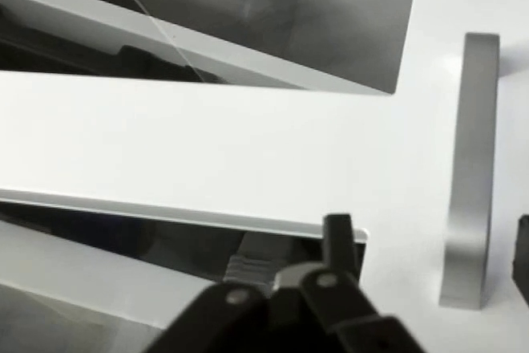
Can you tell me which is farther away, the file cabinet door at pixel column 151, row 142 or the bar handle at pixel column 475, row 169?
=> the file cabinet door
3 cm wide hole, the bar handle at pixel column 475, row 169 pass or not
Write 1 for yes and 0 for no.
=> 1
